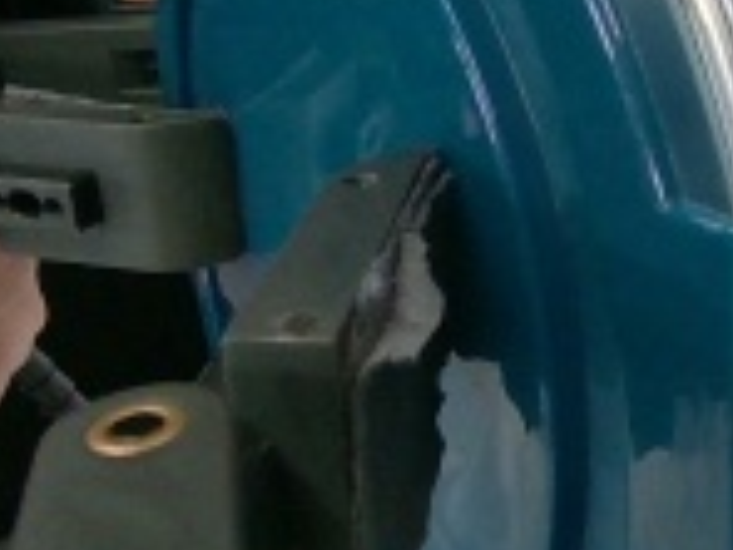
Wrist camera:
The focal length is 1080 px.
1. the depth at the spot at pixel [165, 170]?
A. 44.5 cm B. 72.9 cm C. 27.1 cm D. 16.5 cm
D.
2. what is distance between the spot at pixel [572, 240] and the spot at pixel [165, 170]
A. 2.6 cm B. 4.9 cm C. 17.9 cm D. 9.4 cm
D.
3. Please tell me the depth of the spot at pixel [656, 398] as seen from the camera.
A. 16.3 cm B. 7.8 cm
B.
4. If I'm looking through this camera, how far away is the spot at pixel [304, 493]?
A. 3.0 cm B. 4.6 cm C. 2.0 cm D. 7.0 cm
D.
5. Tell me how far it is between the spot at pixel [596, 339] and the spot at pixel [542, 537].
2.0 cm
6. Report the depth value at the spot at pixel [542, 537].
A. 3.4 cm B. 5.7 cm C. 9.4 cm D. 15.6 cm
C.
